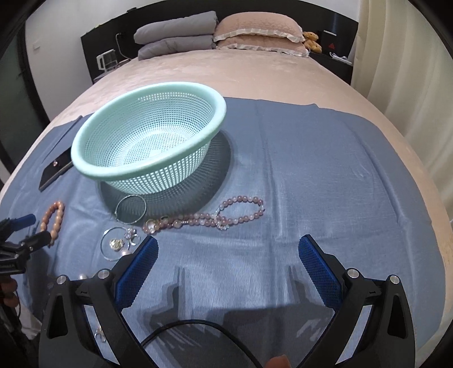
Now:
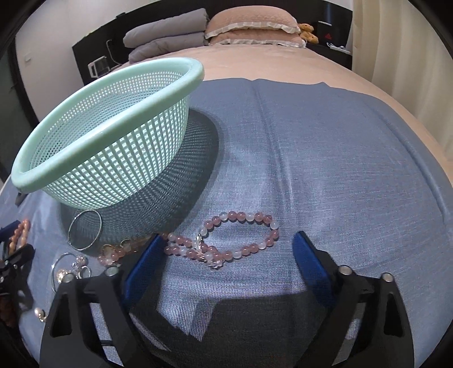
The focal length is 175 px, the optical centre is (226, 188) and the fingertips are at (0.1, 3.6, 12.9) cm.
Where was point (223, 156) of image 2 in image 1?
[234, 163]
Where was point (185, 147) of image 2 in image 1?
[207, 155]
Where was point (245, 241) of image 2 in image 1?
[245, 213]
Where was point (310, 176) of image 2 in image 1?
[290, 178]
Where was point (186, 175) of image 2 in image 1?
[209, 174]
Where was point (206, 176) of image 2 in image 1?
[222, 175]
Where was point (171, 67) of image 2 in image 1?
[198, 93]
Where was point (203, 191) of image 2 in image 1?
[221, 185]
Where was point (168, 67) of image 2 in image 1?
[194, 92]
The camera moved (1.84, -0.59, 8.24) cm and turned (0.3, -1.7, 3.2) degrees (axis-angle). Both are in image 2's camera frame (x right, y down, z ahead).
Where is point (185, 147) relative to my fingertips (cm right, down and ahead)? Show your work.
Match in image 1: (207, 155)
Lens distortion: too large to triangulate
Depth ≈ 17.5 cm
Right of the camera ≈ -4.3 cm
Down from the camera ≈ -4.2 cm
From the fingertips = (right, down, depth) - fingertips = (-4.3, -4.2, 17.5) - (0.1, 3.6, 12.9) = (-4.4, -7.8, 4.6) cm
If I closed now, would that point be between the fingertips? no
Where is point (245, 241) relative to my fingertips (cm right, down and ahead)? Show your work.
Match in image 1: (245, 213)
Lens distortion: small
With the camera's turn undone = (245, 213) rotated by (-0.3, 1.7, -3.2) degrees = (252, 213)
Parallax in y = 213 - 241 = -28 px
Pixels from centre = 213 - 188 = 25 px
Depth = (focal length · move down - pixels from centre · move ahead) / parallax = (175 · (-0.59) - 25 · 8.24) / (-28) = (-103.25 - 206) / (-28) = -309.25 / (-28) = 11.0 cm
Right of the camera ≈ 1.3 cm
Down from the camera ≈ 3.5 cm
From the fingertips = (right, down, depth) - fingertips = (1.3, 3.5, 11.0) - (0.1, 3.6, 12.9) = (1.2, -0.1, -1.9) cm
If I closed now, would that point be between the fingertips? yes
